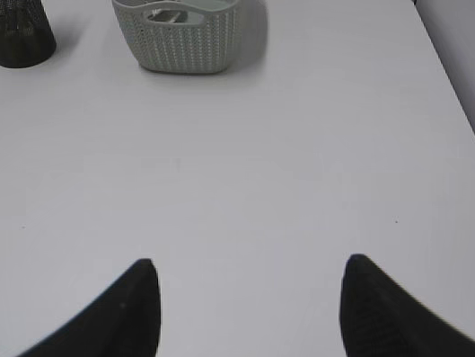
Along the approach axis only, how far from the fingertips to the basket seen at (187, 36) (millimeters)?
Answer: 410mm
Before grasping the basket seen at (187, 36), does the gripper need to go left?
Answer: yes
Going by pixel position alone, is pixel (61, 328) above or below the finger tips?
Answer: below
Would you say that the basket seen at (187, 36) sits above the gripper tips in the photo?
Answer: yes
